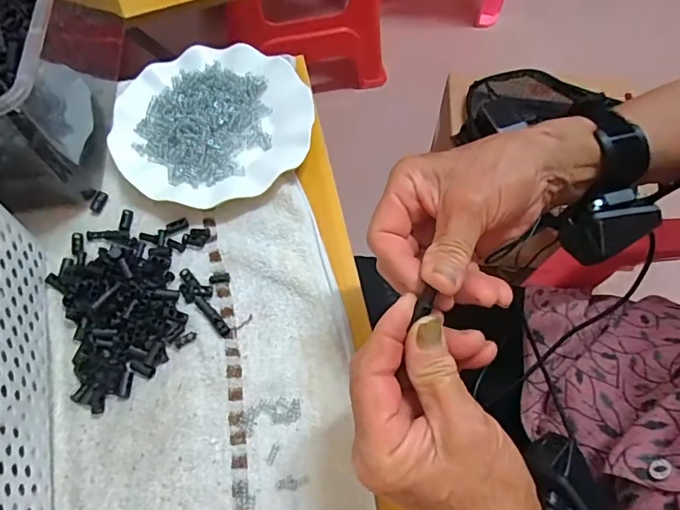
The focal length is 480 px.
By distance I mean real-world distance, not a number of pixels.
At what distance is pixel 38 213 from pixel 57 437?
0.647 feet

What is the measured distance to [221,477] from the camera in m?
0.335

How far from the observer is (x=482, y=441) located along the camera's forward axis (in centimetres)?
21.9

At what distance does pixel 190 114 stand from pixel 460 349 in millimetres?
338

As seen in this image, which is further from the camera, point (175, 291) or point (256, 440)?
point (175, 291)

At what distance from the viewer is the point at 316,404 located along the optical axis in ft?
1.166

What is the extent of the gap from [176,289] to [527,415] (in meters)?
0.318

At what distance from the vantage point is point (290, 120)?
449 millimetres

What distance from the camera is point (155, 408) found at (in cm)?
35.5

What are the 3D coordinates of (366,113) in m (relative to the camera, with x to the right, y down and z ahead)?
(0.067, -0.355, 1.210)

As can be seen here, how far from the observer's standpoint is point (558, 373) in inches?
16.37

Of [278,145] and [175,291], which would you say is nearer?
[175,291]

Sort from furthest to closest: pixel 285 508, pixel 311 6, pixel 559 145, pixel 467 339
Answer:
pixel 311 6, pixel 285 508, pixel 559 145, pixel 467 339

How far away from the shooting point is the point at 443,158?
277 millimetres

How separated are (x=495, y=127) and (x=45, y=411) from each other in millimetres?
677

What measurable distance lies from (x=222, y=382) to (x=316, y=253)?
0.128m

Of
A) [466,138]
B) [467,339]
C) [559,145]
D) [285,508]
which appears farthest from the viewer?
[466,138]

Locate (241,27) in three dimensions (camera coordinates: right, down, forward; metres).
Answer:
(-0.203, -0.469, 0.996)

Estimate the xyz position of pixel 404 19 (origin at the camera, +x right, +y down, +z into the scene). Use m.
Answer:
(0.172, -0.627, 1.285)

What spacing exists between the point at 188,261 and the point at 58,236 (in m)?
0.119

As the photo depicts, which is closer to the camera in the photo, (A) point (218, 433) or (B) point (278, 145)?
(A) point (218, 433)

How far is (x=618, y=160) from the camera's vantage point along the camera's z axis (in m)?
0.304

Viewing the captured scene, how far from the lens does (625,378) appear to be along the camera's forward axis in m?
0.376
